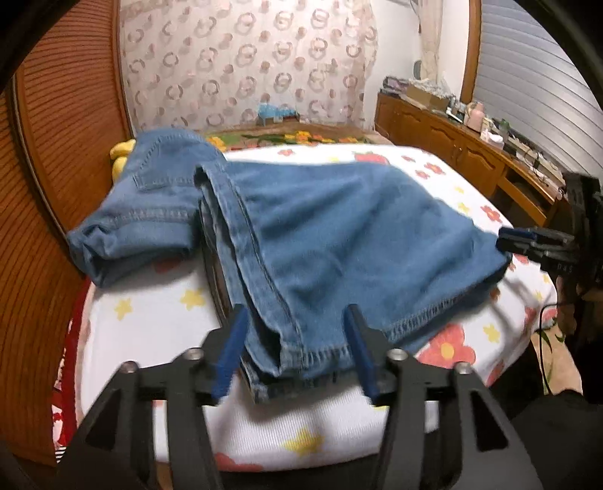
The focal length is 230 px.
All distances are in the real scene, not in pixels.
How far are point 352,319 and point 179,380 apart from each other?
0.076 meters

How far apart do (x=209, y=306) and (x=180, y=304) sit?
0.097ft

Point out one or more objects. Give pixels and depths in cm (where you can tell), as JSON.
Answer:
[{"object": "wooden cabinet", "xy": [451, 146], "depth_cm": 124.4}, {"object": "flowered bed cover", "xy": [263, 434], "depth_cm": 12.7}, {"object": "pants", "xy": [331, 234]}]

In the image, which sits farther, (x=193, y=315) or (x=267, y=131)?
(x=267, y=131)

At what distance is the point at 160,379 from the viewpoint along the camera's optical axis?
0.208 feet

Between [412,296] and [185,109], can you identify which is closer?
[412,296]

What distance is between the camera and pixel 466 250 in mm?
183

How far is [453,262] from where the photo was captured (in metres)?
0.178

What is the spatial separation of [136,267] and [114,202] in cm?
8.8

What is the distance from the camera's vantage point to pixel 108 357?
0.149 meters

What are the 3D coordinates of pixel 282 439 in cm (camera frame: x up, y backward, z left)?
(-13.0, -12.5, 0.9)

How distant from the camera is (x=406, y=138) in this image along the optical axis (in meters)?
1.685

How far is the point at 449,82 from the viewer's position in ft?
4.162

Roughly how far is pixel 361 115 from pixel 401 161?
1.935 m

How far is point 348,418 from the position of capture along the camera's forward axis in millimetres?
136

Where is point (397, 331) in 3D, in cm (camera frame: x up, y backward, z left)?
(-5.5, -14.9, -7.3)

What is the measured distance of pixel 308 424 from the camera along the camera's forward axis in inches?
5.25

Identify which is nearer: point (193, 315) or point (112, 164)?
point (193, 315)
